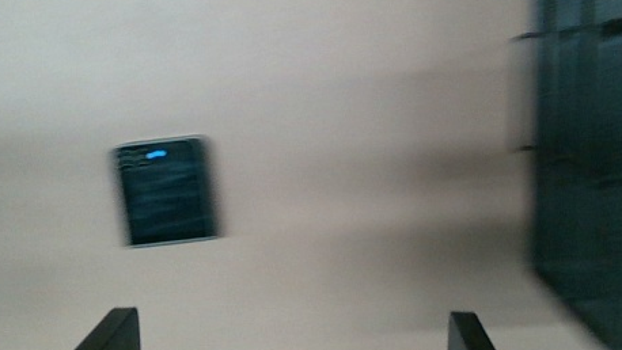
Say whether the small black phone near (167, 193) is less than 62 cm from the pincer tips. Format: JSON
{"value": true}
